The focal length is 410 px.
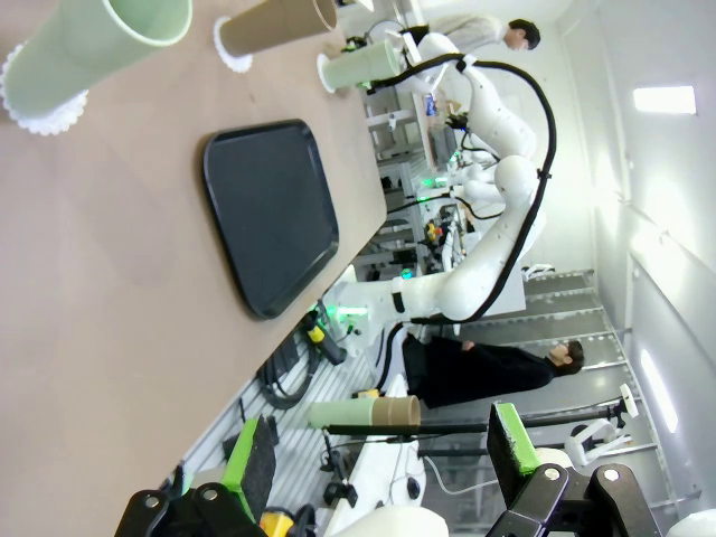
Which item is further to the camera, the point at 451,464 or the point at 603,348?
the point at 603,348

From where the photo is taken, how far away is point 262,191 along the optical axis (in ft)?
1.922

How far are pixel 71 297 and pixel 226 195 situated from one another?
0.854 feet

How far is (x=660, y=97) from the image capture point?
242.7 cm

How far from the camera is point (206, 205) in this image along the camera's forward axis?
46.8 centimetres

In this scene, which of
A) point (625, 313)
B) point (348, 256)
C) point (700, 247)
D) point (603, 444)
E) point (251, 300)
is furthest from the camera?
point (625, 313)

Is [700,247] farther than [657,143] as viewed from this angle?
No

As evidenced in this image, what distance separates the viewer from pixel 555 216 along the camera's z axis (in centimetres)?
468.0

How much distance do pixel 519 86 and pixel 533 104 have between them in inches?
10.88

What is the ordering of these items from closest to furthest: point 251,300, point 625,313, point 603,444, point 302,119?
point 251,300, point 302,119, point 603,444, point 625,313

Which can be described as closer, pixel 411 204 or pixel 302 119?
pixel 302 119

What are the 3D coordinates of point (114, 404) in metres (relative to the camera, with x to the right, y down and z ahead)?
(-0.220, 0.117, 0.311)

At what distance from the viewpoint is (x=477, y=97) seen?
36.45 inches

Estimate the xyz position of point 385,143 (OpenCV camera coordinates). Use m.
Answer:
(0.234, -1.094, 3.279)

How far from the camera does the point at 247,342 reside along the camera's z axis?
1.686 ft

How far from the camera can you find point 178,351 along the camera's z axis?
400mm

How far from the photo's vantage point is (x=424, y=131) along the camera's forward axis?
2141 millimetres

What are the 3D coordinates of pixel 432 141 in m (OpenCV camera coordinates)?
(0.447, -0.795, 2.317)

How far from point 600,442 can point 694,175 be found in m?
2.326

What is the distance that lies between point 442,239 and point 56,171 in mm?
2475

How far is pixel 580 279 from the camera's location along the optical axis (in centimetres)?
482.9

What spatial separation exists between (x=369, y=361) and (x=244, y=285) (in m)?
0.856

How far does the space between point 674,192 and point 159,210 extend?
3.556 m
